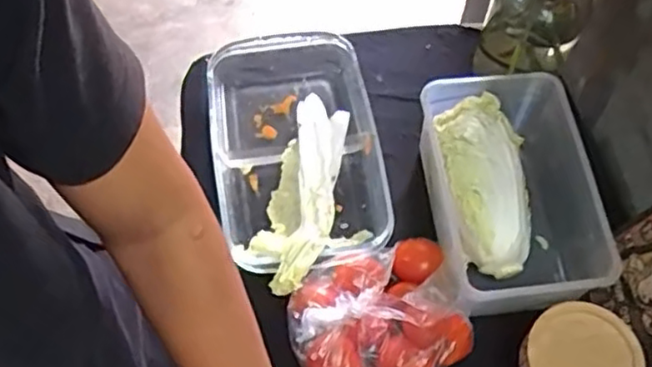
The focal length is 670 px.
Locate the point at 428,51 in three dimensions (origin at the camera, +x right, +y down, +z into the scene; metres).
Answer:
(0.130, -0.167, 0.841)

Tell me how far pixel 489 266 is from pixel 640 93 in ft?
0.88

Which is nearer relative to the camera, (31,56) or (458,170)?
(31,56)

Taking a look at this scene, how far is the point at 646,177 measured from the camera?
74.9cm

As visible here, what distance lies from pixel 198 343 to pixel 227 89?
1.358 ft

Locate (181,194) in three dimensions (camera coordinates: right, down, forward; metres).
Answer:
(-0.088, 0.007, 0.404)

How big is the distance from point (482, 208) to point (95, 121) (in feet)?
1.44

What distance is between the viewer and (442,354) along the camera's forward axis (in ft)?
2.05

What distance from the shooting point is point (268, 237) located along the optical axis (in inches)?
26.48

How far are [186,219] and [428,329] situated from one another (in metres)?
0.29

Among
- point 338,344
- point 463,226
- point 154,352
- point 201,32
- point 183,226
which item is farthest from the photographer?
point 201,32

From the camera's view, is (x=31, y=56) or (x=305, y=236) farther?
(x=305, y=236)

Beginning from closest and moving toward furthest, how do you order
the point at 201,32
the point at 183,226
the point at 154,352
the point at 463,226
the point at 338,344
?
1. the point at 183,226
2. the point at 154,352
3. the point at 338,344
4. the point at 463,226
5. the point at 201,32

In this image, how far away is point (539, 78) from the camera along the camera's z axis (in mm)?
703

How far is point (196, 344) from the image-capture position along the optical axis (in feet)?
1.45

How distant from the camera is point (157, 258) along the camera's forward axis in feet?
1.36

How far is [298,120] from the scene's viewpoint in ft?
2.40

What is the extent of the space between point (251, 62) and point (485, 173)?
308 mm

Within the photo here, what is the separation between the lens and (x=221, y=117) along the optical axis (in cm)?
75.3

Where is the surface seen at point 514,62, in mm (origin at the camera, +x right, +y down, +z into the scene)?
(223, -143, 787)

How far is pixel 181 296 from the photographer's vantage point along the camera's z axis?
0.42 metres

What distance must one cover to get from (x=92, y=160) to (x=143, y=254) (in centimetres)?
9.8

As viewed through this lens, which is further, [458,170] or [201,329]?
[458,170]
